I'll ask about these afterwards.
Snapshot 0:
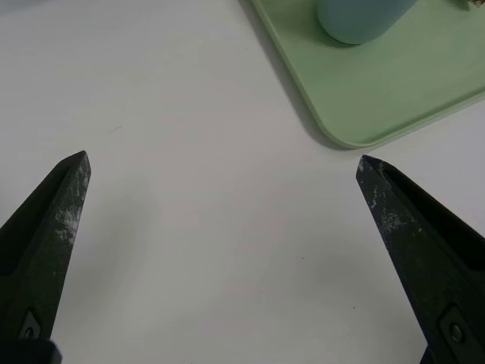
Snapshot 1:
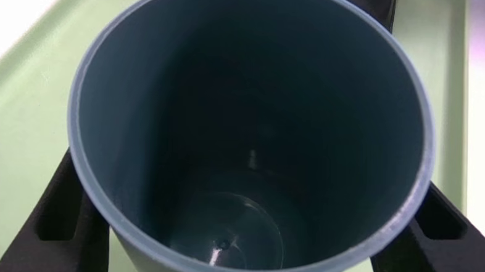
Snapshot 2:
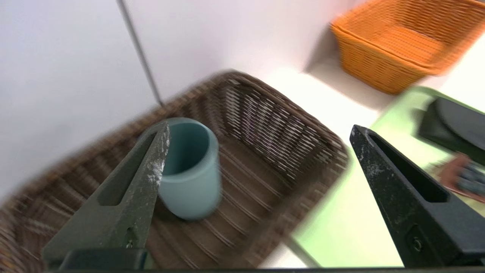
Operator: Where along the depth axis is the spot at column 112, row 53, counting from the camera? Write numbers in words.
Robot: twenty-two centimetres
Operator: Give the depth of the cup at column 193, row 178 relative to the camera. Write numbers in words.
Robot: twenty-two centimetres
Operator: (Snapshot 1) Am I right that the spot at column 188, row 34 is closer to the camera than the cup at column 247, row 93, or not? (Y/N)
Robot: Y
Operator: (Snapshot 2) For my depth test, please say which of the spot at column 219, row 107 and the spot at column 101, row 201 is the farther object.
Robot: the spot at column 219, row 107
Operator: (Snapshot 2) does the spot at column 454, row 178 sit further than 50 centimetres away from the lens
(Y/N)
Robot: N
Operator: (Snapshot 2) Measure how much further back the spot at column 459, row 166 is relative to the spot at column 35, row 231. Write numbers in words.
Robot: six centimetres
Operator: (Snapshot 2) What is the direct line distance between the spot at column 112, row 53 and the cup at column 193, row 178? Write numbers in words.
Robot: fourteen centimetres
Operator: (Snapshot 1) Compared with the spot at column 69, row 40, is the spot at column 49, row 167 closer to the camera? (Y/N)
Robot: Y
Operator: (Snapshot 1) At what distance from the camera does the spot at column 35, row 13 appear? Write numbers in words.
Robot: twenty-seven centimetres
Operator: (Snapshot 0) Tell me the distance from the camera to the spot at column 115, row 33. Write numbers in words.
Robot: twenty-nine centimetres
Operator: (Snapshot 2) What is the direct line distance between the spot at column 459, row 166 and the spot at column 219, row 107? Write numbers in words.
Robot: thirty-one centimetres
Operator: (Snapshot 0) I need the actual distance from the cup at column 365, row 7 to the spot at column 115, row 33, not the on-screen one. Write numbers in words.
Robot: nineteen centimetres
